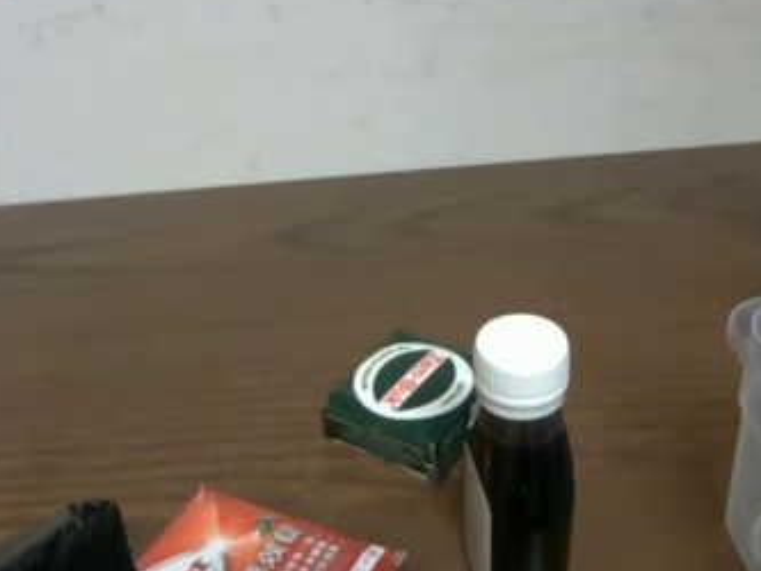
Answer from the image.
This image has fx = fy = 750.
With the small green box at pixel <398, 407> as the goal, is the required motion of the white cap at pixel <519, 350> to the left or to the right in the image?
Left.
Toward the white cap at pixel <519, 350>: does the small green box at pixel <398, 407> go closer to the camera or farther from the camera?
Closer.
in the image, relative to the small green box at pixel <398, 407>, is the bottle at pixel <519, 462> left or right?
Right.
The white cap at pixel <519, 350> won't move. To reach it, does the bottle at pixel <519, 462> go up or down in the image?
Up.
